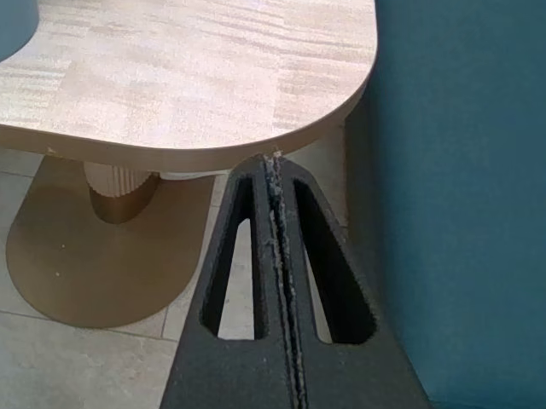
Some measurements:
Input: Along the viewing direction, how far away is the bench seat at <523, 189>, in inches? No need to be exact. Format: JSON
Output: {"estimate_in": 28}
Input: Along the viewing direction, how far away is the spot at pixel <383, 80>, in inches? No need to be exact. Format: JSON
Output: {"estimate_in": 33}
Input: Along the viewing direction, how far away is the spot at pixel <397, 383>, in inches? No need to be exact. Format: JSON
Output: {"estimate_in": 3}
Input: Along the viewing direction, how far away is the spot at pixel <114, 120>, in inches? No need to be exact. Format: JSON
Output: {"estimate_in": 12}
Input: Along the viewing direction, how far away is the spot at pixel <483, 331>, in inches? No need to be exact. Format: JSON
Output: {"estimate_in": 23}
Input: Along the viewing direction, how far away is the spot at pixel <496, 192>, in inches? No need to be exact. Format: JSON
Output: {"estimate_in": 28}
